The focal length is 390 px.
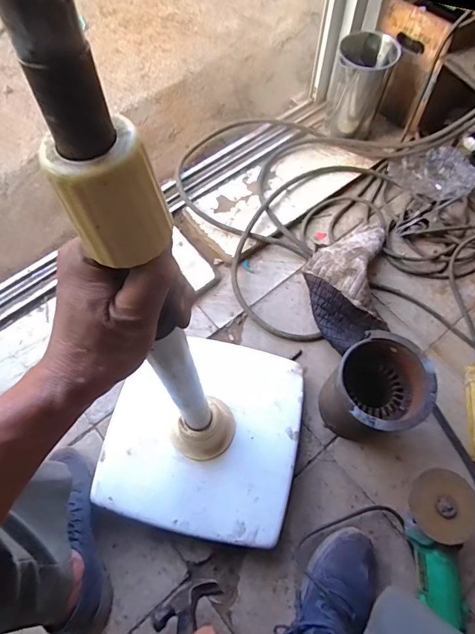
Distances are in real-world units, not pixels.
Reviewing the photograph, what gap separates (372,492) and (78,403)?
611mm

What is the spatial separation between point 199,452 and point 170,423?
0.075m

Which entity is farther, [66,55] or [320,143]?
[320,143]

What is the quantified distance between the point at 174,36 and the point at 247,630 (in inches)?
53.79

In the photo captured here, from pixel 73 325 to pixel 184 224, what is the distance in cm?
71.8

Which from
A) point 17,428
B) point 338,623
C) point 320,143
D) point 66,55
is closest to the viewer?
point 66,55

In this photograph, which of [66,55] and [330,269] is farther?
[330,269]

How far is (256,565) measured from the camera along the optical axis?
2.083ft

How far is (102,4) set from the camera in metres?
1.170

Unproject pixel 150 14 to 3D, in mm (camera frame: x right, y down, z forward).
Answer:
(-253, -880, 1137)

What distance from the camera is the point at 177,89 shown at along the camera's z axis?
1.011 m

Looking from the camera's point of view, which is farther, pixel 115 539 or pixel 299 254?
pixel 299 254

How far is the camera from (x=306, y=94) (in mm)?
1060

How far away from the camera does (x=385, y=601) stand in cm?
48.7

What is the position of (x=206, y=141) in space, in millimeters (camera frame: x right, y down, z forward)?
(-79, -449, 1001)

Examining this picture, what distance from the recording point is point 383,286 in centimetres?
86.7

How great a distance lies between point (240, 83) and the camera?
1.044 m

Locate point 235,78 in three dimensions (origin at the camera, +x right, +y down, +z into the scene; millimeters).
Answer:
(-6, -637, 1044)

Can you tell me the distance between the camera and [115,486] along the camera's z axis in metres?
0.634

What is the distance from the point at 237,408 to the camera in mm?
682

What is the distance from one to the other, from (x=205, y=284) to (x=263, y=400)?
292 millimetres

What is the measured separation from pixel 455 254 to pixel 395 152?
1.045 feet

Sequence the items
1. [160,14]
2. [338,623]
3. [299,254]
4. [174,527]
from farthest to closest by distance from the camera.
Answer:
[160,14]
[299,254]
[174,527]
[338,623]
